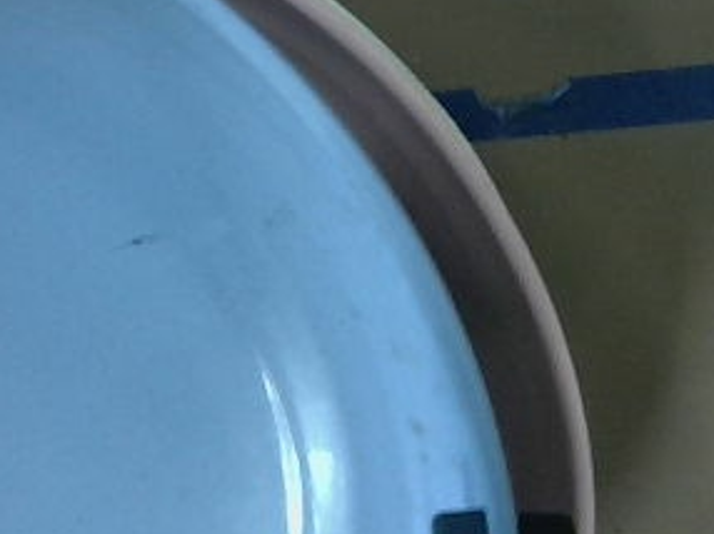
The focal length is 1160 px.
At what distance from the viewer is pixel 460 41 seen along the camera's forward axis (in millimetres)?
198

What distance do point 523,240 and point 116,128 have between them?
69 mm

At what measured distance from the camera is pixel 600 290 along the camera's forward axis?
0.686 feet

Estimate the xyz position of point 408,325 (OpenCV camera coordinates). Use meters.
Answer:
(0.008, 0.009, 0.172)

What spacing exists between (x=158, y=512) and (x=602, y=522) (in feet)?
0.274

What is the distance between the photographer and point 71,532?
207 mm

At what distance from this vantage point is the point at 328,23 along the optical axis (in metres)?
0.187

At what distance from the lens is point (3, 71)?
18.0 centimetres

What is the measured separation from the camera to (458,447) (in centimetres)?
17.1

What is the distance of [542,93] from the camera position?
7.83 inches

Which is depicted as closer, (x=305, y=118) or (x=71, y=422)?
(x=305, y=118)

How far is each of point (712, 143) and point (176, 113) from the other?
92 millimetres

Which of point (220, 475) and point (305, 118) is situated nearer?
point (305, 118)

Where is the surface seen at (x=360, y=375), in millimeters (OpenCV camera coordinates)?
(1, 17, 183)

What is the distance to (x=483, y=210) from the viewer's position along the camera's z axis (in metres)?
0.194

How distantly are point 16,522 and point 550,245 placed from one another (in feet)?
0.344

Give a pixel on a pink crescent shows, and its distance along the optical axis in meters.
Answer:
[495, 248], 0.196 meters
